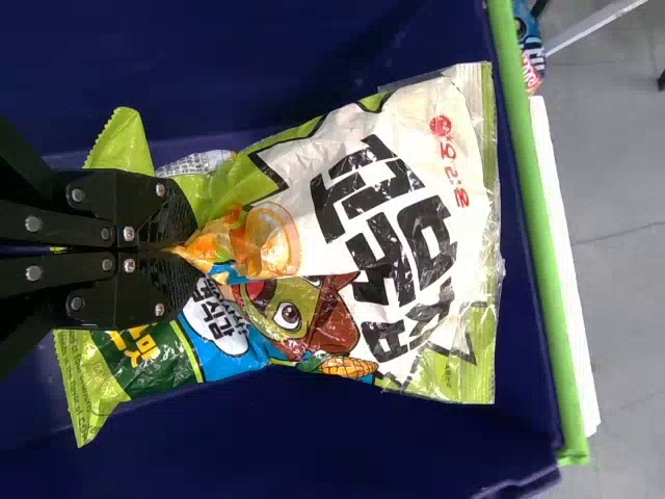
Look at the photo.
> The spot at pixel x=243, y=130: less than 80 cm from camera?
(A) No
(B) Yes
B
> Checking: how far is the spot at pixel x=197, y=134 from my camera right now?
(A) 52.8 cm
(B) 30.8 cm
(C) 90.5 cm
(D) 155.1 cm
B
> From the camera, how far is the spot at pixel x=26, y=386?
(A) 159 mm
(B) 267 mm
B
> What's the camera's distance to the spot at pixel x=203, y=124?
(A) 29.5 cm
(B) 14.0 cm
A
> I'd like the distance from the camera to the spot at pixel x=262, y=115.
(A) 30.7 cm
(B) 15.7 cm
A
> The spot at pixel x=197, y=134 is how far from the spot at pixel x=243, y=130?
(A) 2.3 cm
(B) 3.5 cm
B
